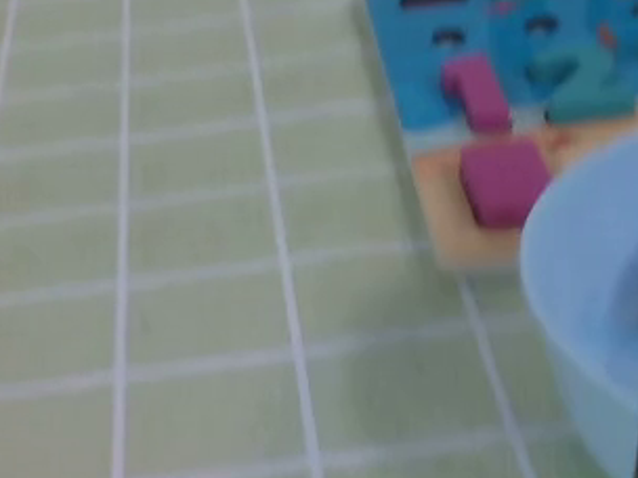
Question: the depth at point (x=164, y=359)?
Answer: about 365mm

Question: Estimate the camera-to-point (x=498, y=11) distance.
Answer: about 507mm

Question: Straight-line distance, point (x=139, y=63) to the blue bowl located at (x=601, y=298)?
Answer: about 240mm

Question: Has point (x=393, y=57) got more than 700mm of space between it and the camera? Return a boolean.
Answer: false

